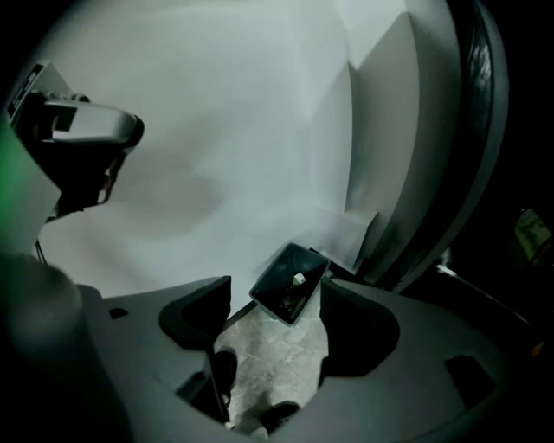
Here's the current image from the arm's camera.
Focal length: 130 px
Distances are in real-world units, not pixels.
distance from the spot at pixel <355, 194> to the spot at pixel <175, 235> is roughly 58.0cm
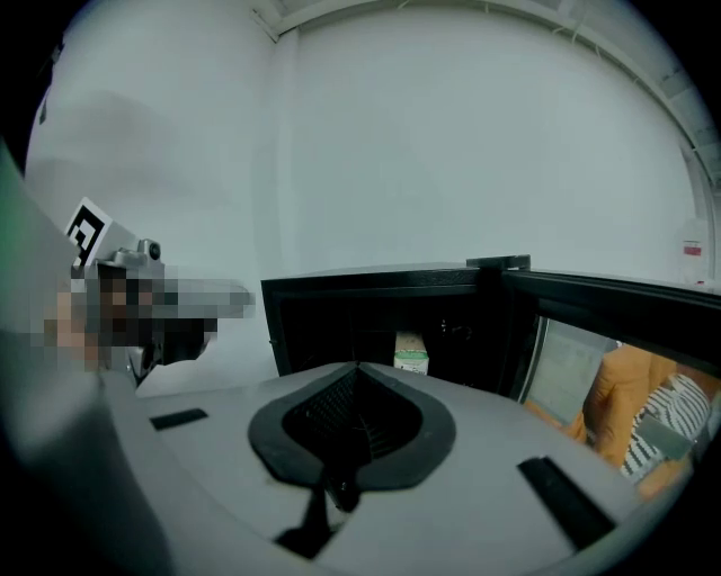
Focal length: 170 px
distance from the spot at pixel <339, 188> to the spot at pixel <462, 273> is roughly 52.6cm
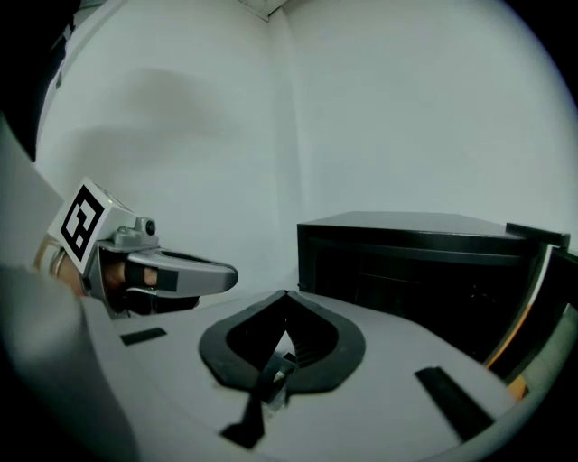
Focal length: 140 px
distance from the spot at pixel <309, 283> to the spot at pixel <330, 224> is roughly 10.6cm
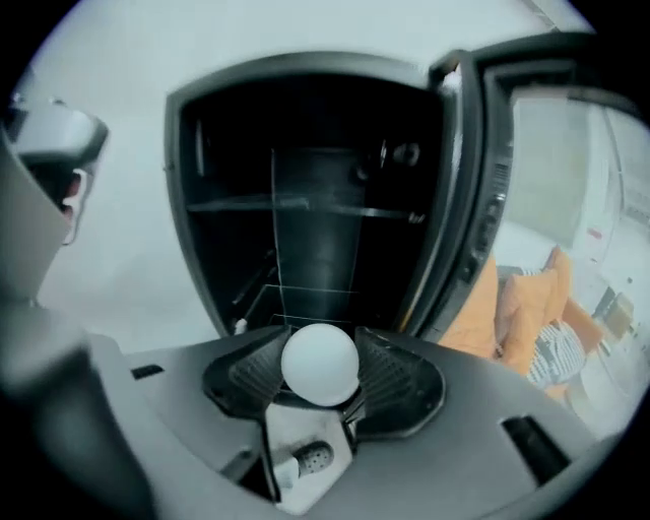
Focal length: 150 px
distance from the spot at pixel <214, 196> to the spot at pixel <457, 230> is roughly 32.6cm
